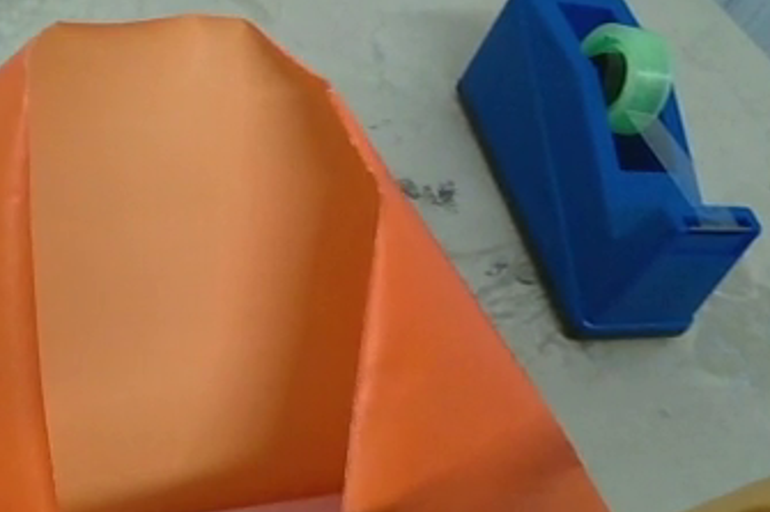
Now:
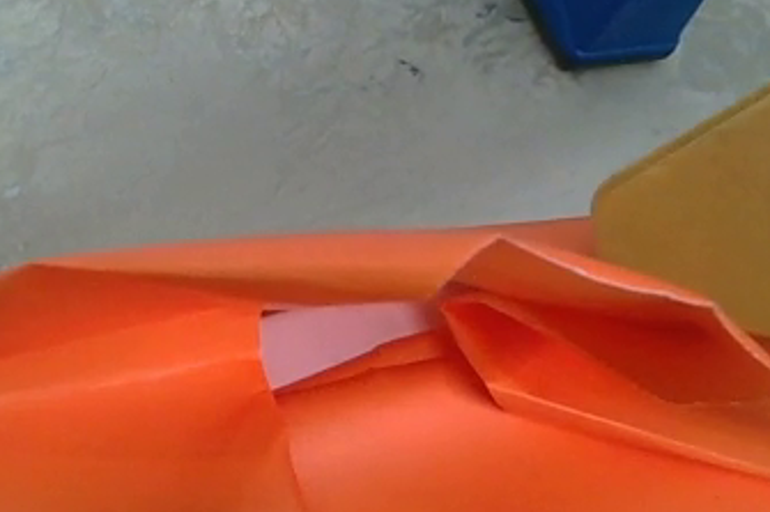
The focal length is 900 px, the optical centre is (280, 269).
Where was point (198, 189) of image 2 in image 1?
hidden
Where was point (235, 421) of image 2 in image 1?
moved
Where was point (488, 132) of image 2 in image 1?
hidden
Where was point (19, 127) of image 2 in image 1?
out of view
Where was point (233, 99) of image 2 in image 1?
hidden
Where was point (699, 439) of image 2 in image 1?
out of view
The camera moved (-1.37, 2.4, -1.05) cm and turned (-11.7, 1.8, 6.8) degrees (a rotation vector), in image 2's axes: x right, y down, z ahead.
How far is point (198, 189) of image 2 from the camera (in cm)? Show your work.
Match in image 1: hidden, so can't triangulate
Depth ≈ 30.3 cm
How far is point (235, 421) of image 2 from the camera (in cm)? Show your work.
Match in image 1: it moved, so can't triangulate
Depth ≈ 11.4 cm
